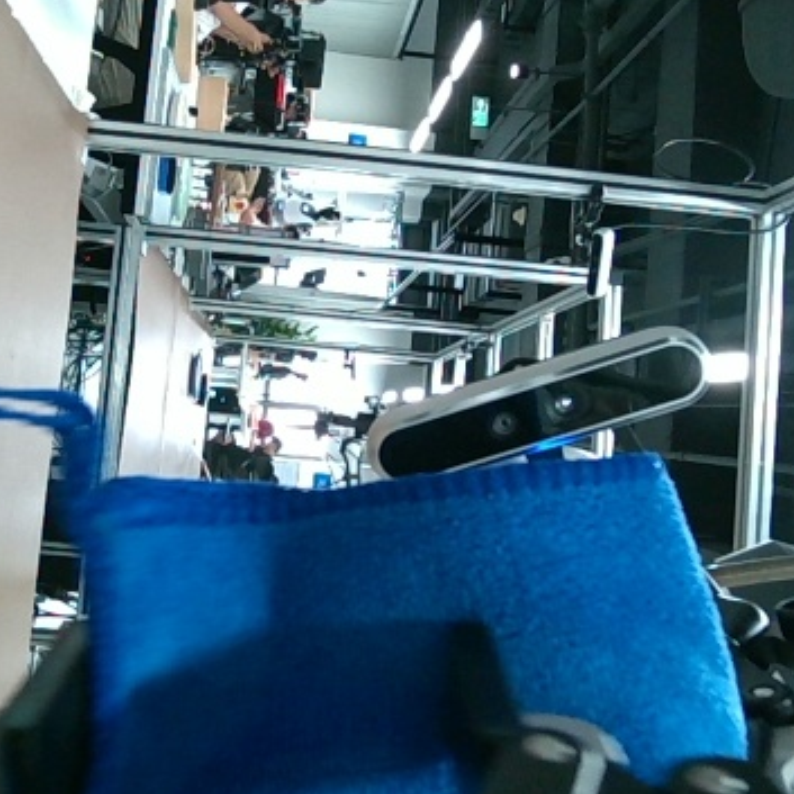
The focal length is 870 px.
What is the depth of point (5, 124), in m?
1.029
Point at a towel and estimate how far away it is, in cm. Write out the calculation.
Location: (275, 754)
Edge pixels: (93, 682), (730, 669)
Apparent size = √((730 - 93)² + (682 - 669)²) = 637 px
Actual size ≈ 10.5 cm
Distance from the camera = focal length · actual size / apparent size = 870 · 10.5 / 637 = 14.3 cm
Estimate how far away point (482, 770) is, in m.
0.120
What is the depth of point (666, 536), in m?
0.155
